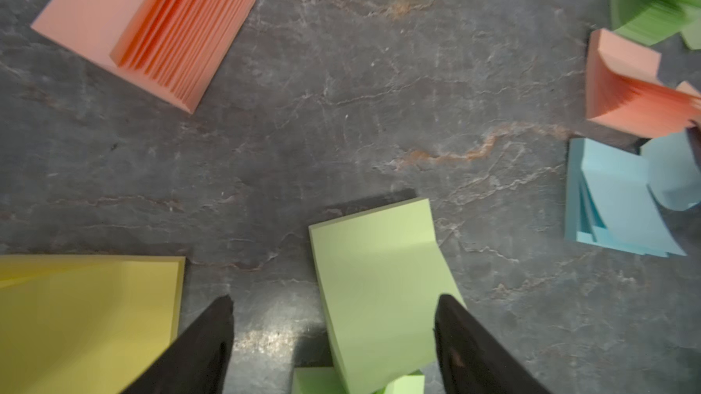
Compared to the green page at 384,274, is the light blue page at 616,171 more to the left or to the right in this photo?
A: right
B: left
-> A
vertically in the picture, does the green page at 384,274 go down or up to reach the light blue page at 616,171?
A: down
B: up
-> B
